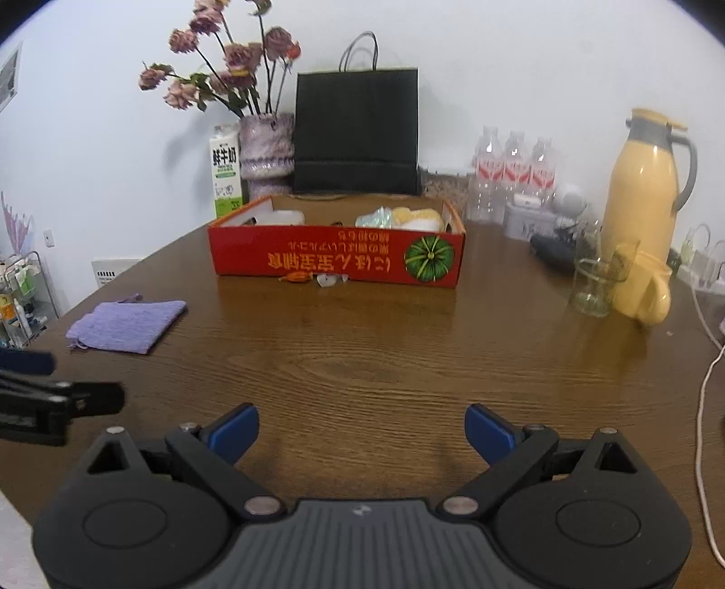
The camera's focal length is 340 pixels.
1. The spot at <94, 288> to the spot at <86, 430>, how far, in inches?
About 52.6 in, straight-line.
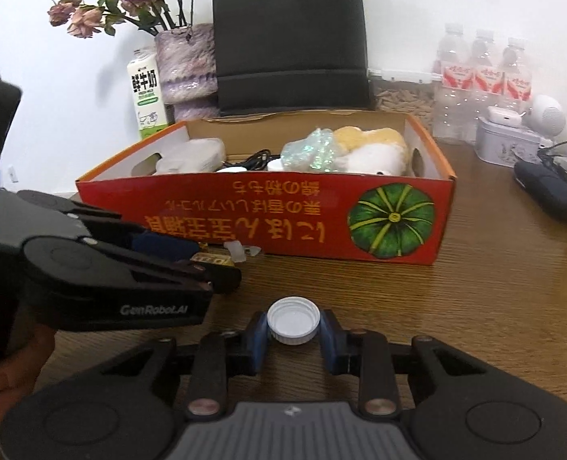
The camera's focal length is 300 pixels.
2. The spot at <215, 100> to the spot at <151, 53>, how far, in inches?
About 7.5 in, straight-line.
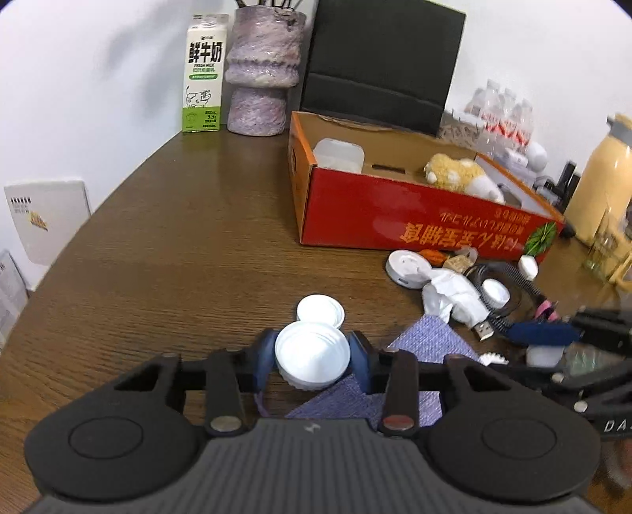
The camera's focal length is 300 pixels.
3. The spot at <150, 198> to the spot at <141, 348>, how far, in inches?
About 7.5 in, straight-line.
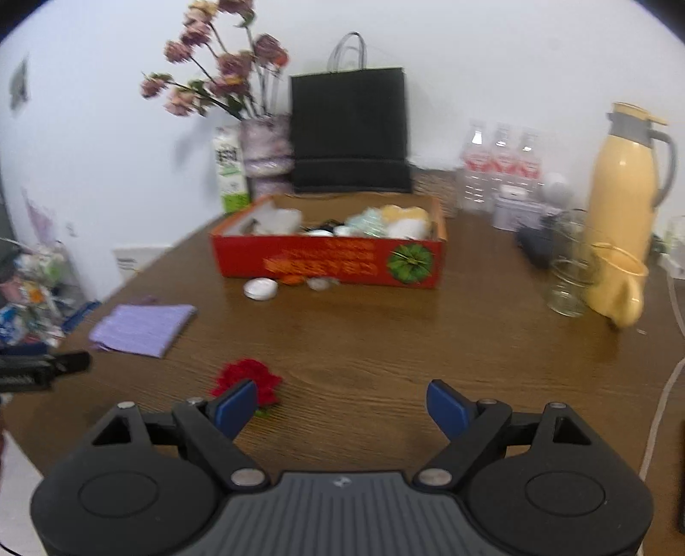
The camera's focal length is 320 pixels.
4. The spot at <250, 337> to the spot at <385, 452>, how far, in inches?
About 8.0 in, straight-line.
